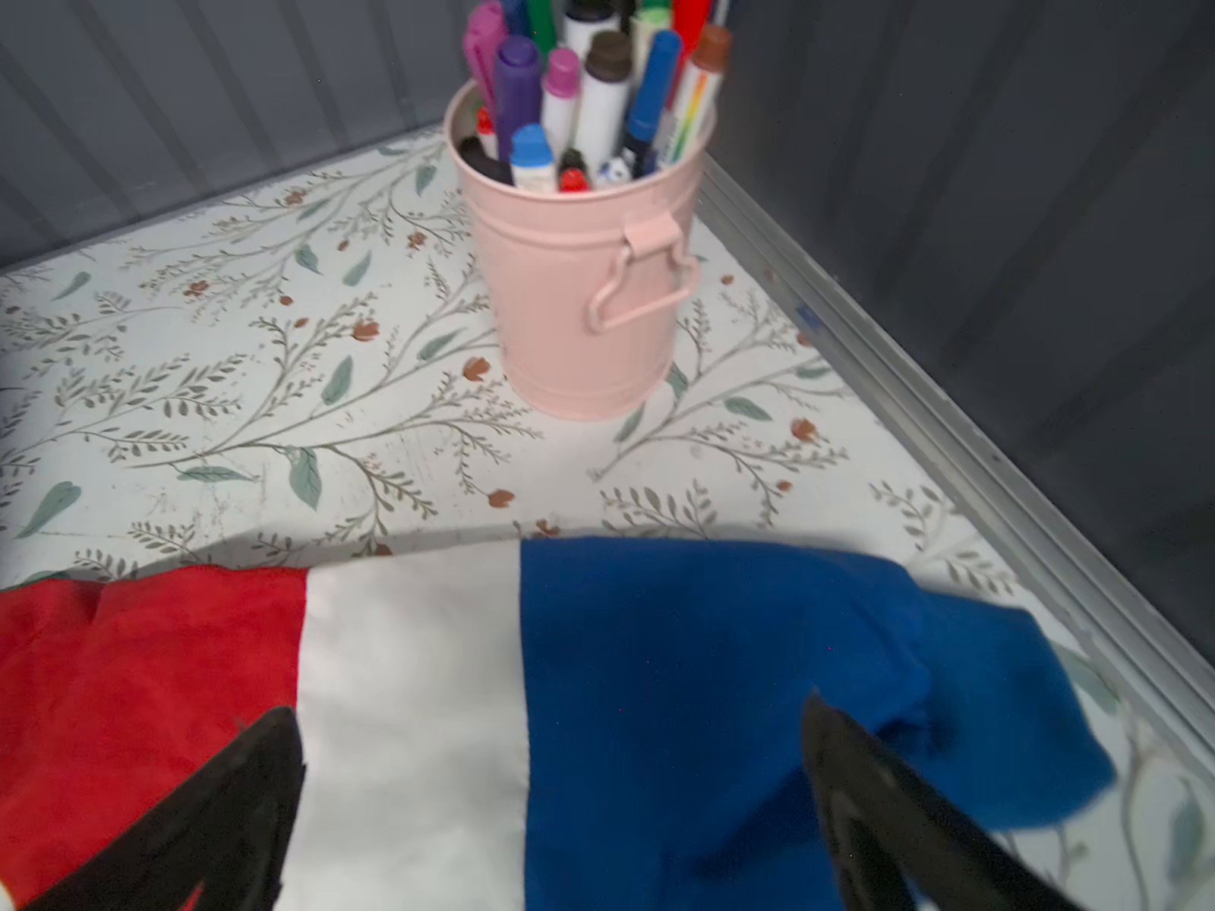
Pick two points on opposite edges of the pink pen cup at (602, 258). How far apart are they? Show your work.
Actual size ~ 8.6 cm
Edges: (476, 246), (699, 268)
Size in pixels = sqrt((699 - 476)**2 + (268 - 246)**2) = 224 px
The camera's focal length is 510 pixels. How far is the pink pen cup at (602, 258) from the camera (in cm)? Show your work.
Distance = focal length * actual size / size in pixels = 510 * 8.6 / 224 = 19.6 cm
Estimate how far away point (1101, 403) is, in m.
0.223
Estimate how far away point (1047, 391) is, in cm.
24.0
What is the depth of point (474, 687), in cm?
19.2
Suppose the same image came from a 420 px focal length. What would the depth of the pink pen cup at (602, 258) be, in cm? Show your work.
Distance = focal length * actual size / size in pixels = 420 * 8.6 / 224 = 16.1 cm
